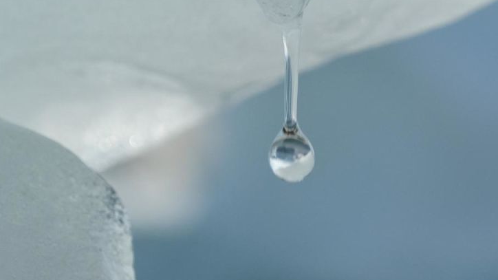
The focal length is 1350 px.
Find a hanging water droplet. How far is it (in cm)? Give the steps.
Location: (289, 136)
Endpoints: (291, 181), (296, 20)
Span in the image = sqrt((296 - 291)**2 + (181 - 20)**2) = 161 px
Physical span ~ 1.9 cm
Distance from the camera = focal length * physical span / span in the image = 1350 * 1.9 / 161 = 15.9 cm
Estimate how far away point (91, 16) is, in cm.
17.5
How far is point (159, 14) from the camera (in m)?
0.177
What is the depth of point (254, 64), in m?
0.191
